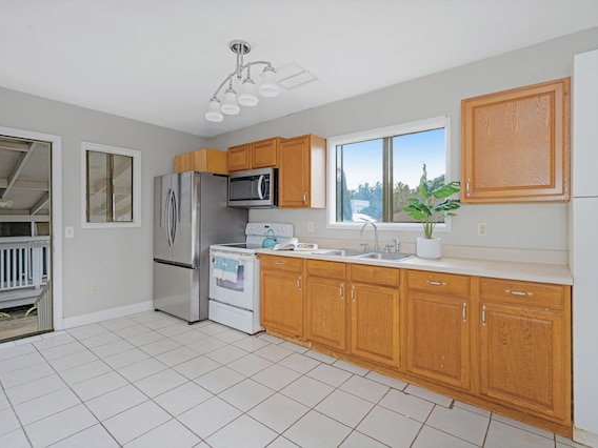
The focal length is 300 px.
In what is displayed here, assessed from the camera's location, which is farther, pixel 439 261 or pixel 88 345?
pixel 88 345

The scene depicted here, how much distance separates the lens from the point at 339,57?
2470mm

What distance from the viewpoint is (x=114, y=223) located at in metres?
3.87

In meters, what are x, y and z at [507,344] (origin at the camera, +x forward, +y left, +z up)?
(1.86, -1.30, -0.75)

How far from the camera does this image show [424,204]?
262cm

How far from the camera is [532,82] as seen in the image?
2265 millimetres

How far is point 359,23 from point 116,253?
3743 mm

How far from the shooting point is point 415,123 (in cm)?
284

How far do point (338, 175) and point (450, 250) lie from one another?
1509mm

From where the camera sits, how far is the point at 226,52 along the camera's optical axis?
2401mm

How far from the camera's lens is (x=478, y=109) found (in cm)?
227

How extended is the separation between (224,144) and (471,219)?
11.8 ft

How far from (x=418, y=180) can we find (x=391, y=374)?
70.1 inches

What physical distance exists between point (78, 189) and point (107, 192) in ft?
1.26

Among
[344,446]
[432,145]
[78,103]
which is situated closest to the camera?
[344,446]

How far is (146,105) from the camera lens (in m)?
3.54

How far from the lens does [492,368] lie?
6.30 feet

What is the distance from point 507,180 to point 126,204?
4.26 meters

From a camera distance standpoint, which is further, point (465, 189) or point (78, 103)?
point (78, 103)

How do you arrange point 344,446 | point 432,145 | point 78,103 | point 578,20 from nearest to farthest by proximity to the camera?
1. point 344,446
2. point 578,20
3. point 432,145
4. point 78,103

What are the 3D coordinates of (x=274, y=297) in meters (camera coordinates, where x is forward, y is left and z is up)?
(3.16, 0.26, -0.77)

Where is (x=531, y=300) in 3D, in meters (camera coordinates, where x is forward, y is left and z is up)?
(1.78, -1.39, -0.46)

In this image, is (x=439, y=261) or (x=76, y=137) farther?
(x=76, y=137)
